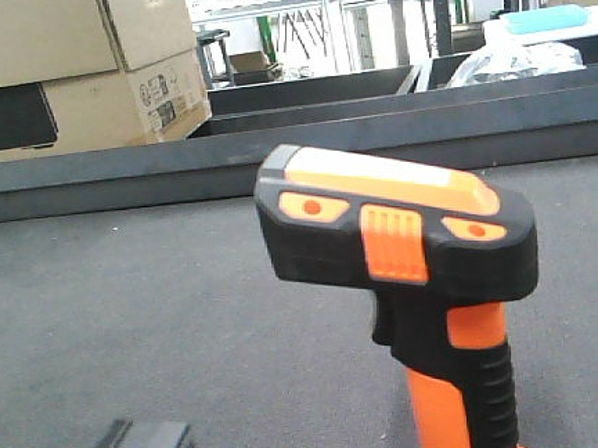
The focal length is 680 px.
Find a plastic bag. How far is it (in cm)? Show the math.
Location: (500, 61)
Opposite edges: (459, 67), (579, 51)
Size in the image = √((579 − 459)² + (67 − 51)²) = 121 px
Physical size ≈ 27.2 cm
Distance = focal length × physical size ÷ size in the image = 680 × 27.2 ÷ 121 = 152.9 cm
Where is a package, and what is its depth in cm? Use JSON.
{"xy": [76, 60], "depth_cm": 84.0}
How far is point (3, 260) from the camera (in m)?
0.78
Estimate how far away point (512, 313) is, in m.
0.51
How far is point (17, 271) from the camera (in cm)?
74.1
